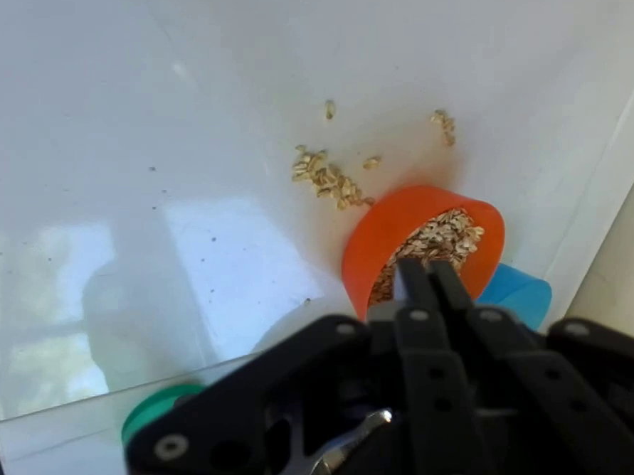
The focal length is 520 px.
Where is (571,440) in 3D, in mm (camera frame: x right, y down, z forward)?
(39, 31, 79)

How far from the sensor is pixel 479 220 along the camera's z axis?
354mm

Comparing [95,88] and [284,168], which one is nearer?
[95,88]

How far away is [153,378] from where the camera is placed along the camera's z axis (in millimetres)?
327

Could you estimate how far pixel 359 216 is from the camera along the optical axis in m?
0.340

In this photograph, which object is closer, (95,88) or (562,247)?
(95,88)

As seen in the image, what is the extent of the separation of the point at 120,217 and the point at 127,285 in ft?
0.140

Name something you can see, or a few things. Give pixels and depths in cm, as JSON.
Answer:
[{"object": "orange bowl", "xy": [368, 242], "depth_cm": 33.1}]

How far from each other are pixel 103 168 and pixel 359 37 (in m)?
0.142

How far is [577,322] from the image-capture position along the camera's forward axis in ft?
0.398

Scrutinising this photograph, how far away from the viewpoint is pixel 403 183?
0.345 m

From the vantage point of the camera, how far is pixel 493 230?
35.7cm

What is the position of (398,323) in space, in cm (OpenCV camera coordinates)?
(2.0, 2.1, 12.4)

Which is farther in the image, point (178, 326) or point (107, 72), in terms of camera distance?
point (178, 326)

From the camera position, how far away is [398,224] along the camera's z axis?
322mm

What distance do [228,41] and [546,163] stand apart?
300 millimetres

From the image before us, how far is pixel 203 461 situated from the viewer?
83 mm

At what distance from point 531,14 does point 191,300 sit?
27.6 cm
